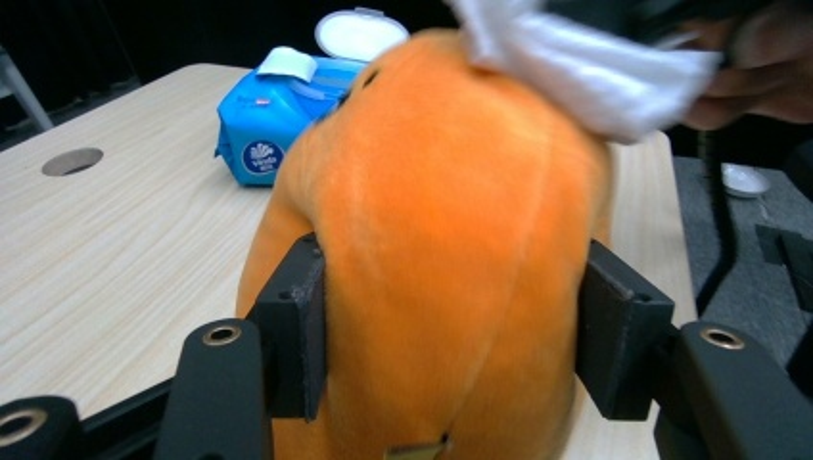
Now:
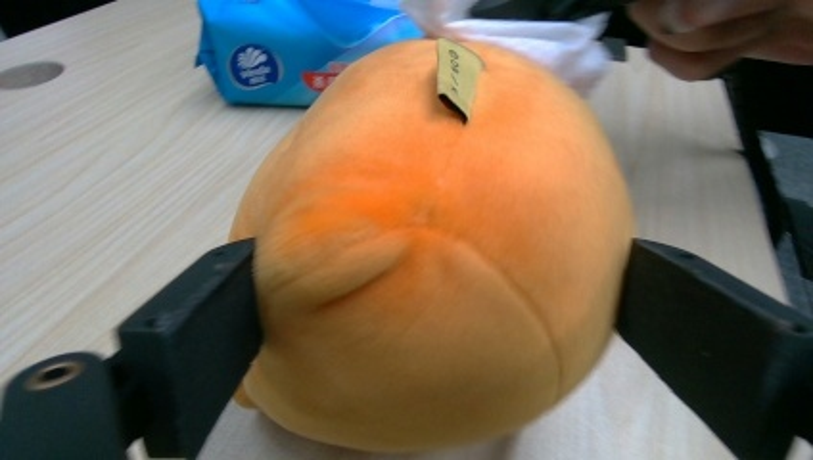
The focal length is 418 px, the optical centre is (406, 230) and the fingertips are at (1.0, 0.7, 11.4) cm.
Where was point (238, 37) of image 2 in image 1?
[250, 135]
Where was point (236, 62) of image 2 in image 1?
[249, 154]
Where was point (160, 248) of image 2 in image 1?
[187, 319]
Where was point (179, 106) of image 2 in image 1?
[199, 188]
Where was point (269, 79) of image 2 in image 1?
[276, 167]
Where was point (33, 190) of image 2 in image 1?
[83, 269]
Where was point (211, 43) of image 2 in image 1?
[228, 138]
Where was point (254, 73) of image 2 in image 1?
[263, 162]
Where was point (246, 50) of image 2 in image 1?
[257, 145]
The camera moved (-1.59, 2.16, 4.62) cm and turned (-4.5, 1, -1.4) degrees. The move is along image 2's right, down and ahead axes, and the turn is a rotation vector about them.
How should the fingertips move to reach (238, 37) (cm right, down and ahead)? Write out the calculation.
Match in image 1: (250, 135)
Lens distortion: small
Corrected for the turn = (250, 135) rotated by (4.5, -1, 1.4) degrees = (241, 95)
Disparity in y = 95 − 37 = 58 px
Pixels from centre = 95 − 230 = -135 px
Depth = (focal length × move down − pixels from centre × move ahead) / disparity = (418 × 2.16 − (-135) × 4.62) / 58 = (902.88 − (-623.7)) / 58 = 1526.58 / 58 = 26.3 cm
Right of the camera = (x − centre x) × depth / focal length = (238 − 406) × 26.3 / 418 = -10.6 cm
Down from the camera = (y − centre y) × depth / focal length = (37 − 230) × 26.3 / 418 = -12.1 cm
From the fingertips = (right, down, depth) − fingertips = (-10.6, -12.1, 26.3) − (1.0, 0.7, 11.4) = (-11.6, -12.8, 14.9) cm
Between the fingers? no
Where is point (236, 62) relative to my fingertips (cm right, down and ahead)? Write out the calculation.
Match in image 1: (249, 154)
Lens distortion: small
Corrected for the turn = (249, 154) rotated by (4.5, -1, 1.4) degrees = (240, 115)
Disparity in y = 115 − 62 = 53 px
Pixels from centre = 115 − 230 = -115 px
Depth = (focal length × move down − pixels from centre × move ahead) / disparity = (418 × 2.16 − (-115) × 4.62) / 53 = (902.88 − (-531.3)) / 53 = 1434.18 / 53 = 27.1 cm
Right of the camera ≈ -11.1 cm
Down from the camera ≈ -11.0 cm
From the fingertips = (right, down, depth) − fingertips = (-11.1, -11.0, 27.1) − (1.0, 0.7, 11.4) = (-12.1, -11.7, 15.7) cm
Between the fingers? no
